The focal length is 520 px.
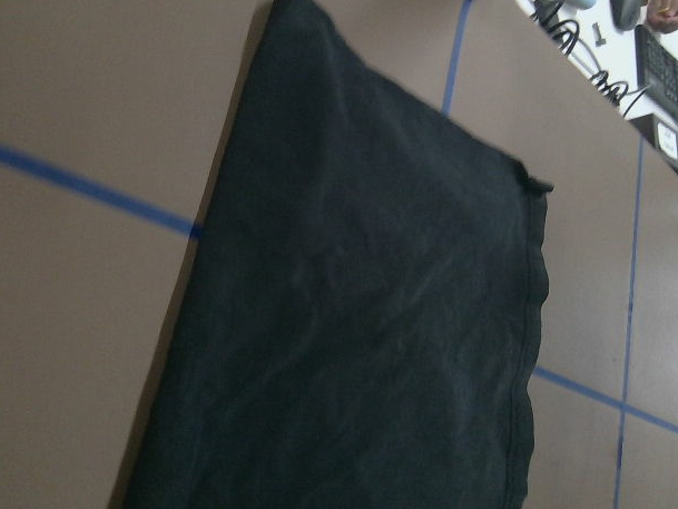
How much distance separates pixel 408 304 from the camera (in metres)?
0.408

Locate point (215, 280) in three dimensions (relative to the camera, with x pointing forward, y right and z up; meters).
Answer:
(0.316, -0.075, -0.016)

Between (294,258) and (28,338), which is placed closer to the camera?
(28,338)

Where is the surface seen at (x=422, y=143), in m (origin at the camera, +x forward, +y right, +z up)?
(0.450, 0.073, 0.097)

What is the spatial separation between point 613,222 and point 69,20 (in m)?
0.640

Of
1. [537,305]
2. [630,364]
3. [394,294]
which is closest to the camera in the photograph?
[394,294]

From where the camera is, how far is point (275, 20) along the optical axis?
357 mm

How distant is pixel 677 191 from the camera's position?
0.818m

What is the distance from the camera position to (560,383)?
0.549 m

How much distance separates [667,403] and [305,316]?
621mm

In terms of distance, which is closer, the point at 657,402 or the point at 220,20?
the point at 220,20

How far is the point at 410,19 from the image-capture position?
0.459 m

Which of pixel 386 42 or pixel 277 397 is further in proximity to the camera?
pixel 386 42

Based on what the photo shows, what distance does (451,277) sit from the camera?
447mm

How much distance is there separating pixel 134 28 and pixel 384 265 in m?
0.231

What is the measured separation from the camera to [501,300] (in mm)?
489

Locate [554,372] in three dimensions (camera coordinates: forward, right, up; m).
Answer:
(0.544, 0.228, -0.125)

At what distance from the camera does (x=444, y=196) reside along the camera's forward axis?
46.2 centimetres

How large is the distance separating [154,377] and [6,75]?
0.572 ft

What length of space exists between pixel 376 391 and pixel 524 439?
0.615 feet

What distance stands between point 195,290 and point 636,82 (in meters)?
1.057

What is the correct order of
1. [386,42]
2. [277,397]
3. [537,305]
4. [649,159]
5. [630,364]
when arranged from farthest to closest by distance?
[649,159] → [630,364] → [537,305] → [386,42] → [277,397]

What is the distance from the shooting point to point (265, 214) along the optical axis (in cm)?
34.0
